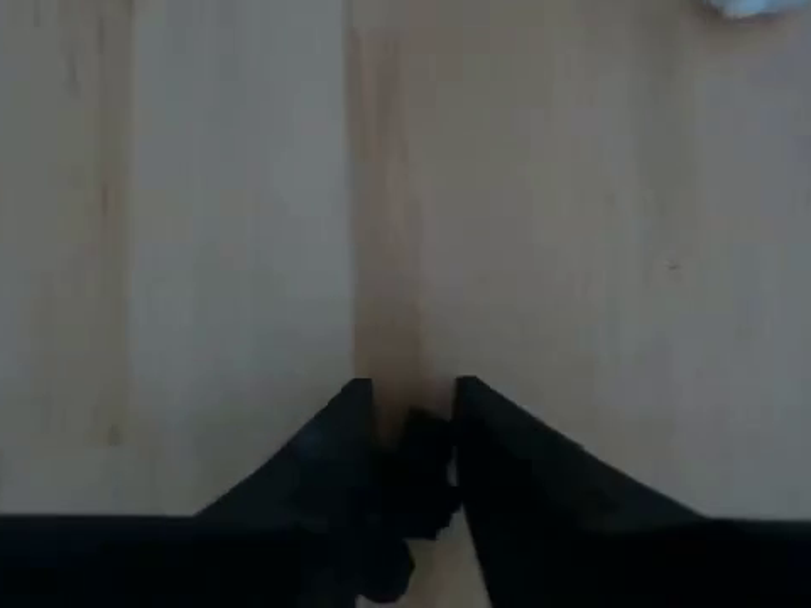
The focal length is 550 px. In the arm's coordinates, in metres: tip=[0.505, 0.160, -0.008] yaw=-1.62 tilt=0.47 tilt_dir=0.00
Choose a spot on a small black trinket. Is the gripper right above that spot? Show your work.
Small black trinket: at (421, 443)
Spot straight below the gripper: (411, 400)
Offset right in the image ≈ 0.001 m
Offset up in the image ≈ -0.007 m
Image right, in the arm's axes = (cos(yaw), sin(yaw)) = (cos(-1.62), sin(-1.62)) = (-0.049, -0.999)
Image up, in the arm's axes = (-sin(yaw), cos(yaw)) = (0.999, -0.049)
Move = offset right × image right + offset up × image up = 0.001 × (-0.049, -0.999) + (-0.007) × (0.999, -0.049) = (-0.007, -0.001) m
New position = tip + move = (0.505, 0.160) + (-0.007, -0.001) = (0.498, 0.159) m
Length of the move = √((-0.007)² + (-0.001)²) = 0.007 m
Lined up (within 0.02 m)? 0.007 < 0.02, so yes
